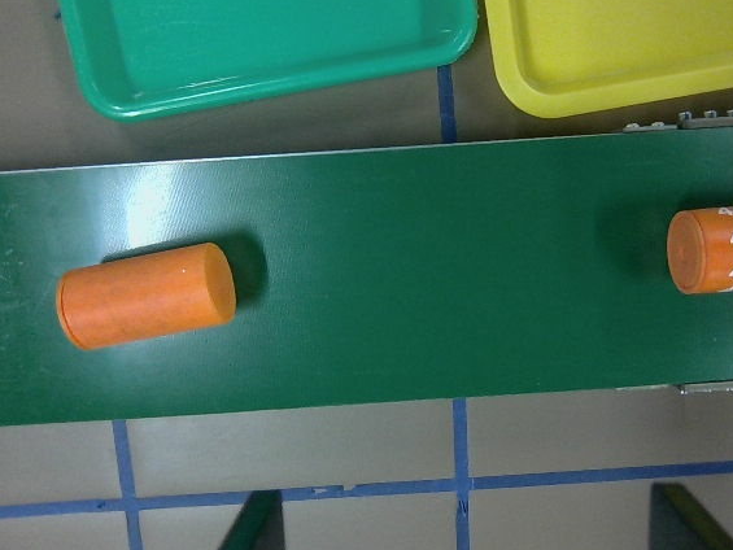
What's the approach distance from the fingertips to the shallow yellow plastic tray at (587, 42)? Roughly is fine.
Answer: ~0.26 metres.
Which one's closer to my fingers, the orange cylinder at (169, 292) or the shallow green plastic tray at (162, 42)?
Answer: The orange cylinder.
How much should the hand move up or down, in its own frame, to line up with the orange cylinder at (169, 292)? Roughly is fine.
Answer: Up 0.03 metres.
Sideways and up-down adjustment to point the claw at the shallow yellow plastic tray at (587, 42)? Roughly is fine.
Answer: Right 0.10 metres; up 0.19 metres.
